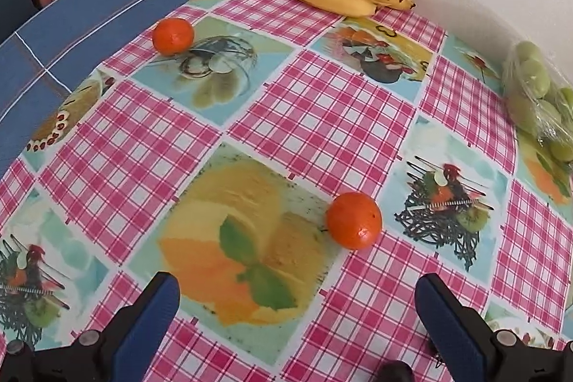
Query: To look directly at the green fruit at (534, 75), should a person sharing the camera's viewpoint turn right or left?
Result: right
Query: In the camera's view, which way would the small orange at (354, 217) need to slide to line up with the green fruit at (534, 75): left or right?
Result: right
